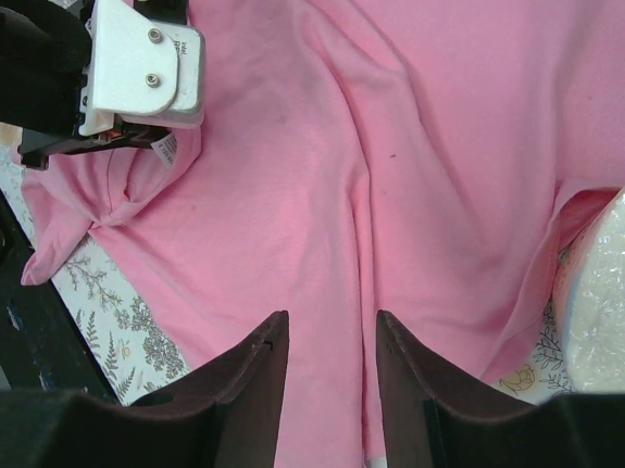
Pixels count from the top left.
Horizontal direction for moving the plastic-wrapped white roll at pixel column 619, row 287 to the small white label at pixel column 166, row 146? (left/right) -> left
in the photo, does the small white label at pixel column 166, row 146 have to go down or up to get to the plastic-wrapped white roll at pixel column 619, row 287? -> down
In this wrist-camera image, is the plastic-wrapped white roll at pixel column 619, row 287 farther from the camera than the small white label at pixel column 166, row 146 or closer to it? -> closer
